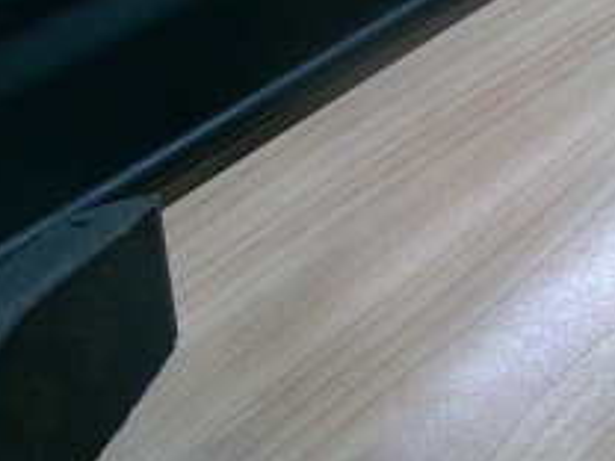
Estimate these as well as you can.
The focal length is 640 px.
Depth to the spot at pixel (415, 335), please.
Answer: 7.0 inches
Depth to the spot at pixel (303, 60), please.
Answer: 8.7 inches
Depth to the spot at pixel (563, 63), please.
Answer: 8.4 inches
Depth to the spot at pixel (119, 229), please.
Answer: 3.3 inches
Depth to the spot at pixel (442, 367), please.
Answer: 6.7 inches
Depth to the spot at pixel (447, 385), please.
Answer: 6.6 inches
